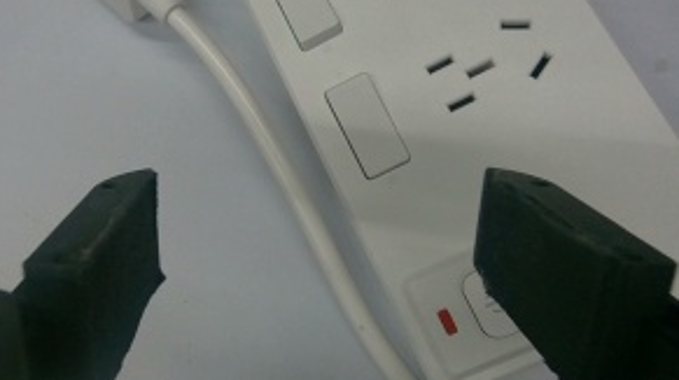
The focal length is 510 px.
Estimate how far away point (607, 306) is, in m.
0.067
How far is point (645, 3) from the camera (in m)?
0.158
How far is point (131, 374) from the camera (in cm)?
17.6
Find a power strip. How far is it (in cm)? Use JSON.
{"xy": [456, 73], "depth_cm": 14.3}
